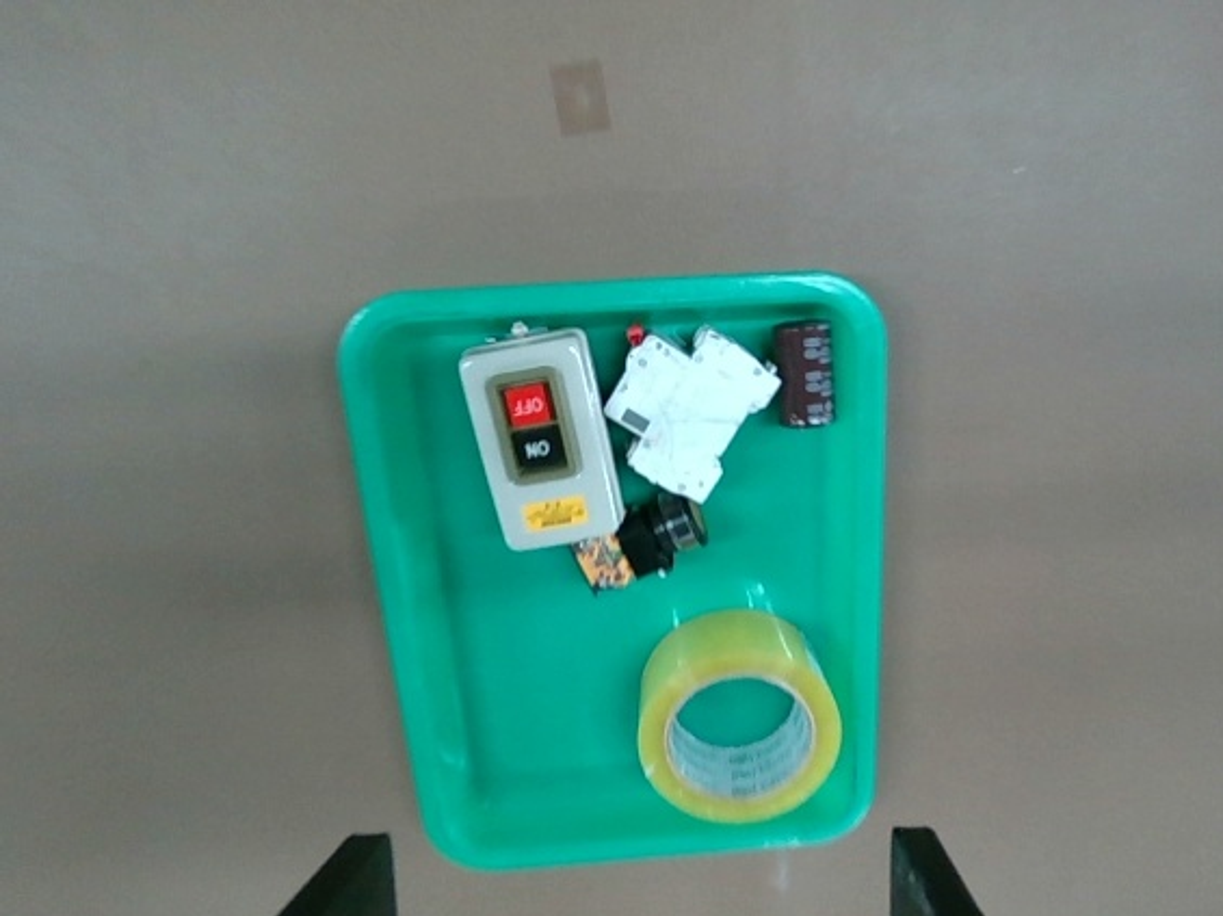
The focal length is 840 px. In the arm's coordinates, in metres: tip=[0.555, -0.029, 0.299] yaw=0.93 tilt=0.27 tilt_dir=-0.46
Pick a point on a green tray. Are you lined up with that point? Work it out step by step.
Green tray: pixel (516, 665)
Going straight down, the gripper lands at: (649, 469)
Offset right in the picture ≈ -0.082 m
Offset up in the picture ≈ -0.125 m
Picture right, in the arm's axes = (cos(yaw), sin(yaw)) = (cos(0.93), sin(0.93)) = (0.598, 0.802)
Picture up, in the arm's axes = (-sin(yaw), cos(yaw)) = (-0.802, 0.598)
Move = offset right × picture right + offset up × picture up = -0.082 × (0.598, 0.802) + (-0.125) × (-0.802, 0.598) = (0.051, -0.141) m
Target = tip + move = (0.555, -0.029) + (0.051, -0.141) = (0.606, -0.170) m
Length of the move = √(0.051² + (-0.141)²) = 0.150 m
Lined up (within 0.02 m)? 0.150 ≥ 0.02, so no
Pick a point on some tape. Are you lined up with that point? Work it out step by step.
Tape: pixel (767, 778)
Going straight down, the gripper lands at: (649, 469)
Offset right in the picture ≈ 0.060 m
Offset up in the picture ≈ -0.185 m
Picture right, in the arm's axes = (cos(yaw), sin(yaw)) = (cos(0.93), sin(0.93)) = (0.598, 0.802)
Picture up, in the arm's axes = (-sin(yaw), cos(yaw)) = (-0.802, 0.598)
Move = offset right × picture right + offset up × picture up = 0.060 × (0.598, 0.802) + (-0.185) × (-0.802, 0.598) = (0.184, -0.063) m
Target = tip + move = (0.555, -0.029) + (0.184, -0.063) = (0.739, -0.092) m
Length of the move = √(0.184² + (-0.063)²) = 0.194 m
Lined up (within 0.02 m)? 0.194 ≥ 0.02, so no
